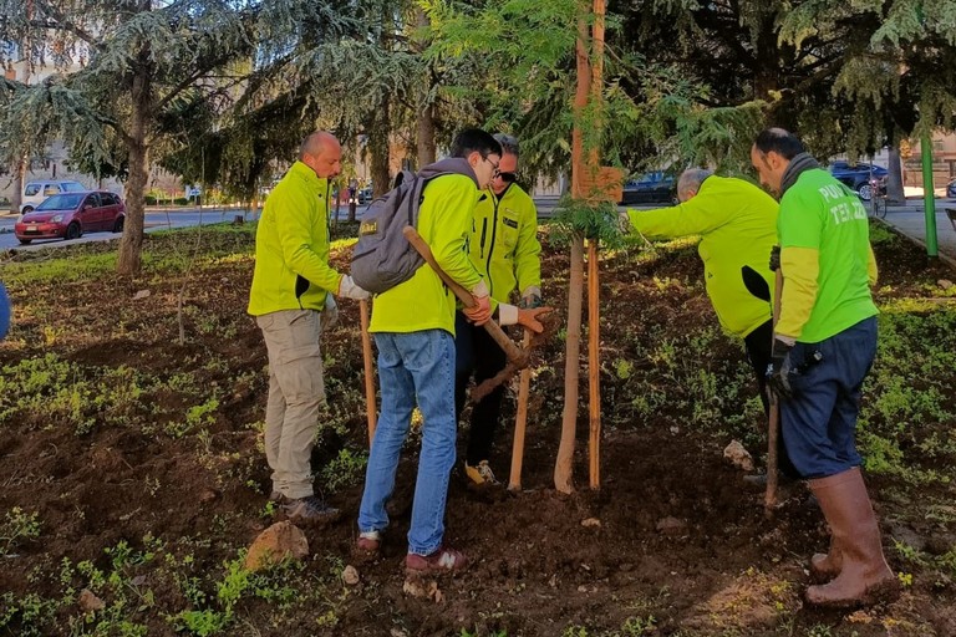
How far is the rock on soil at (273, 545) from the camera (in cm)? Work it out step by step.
Opposite edges: (244, 559), (308, 541)
Actual size ≈ 27.9 cm
Size in the image = √((308 − 244)² + (559 − 541)²) = 66 px
Focal length ≈ 760 px
Distance from the camera = focal length × actual size / size in the image = 760 × 27.9 / 66 = 321.3 cm
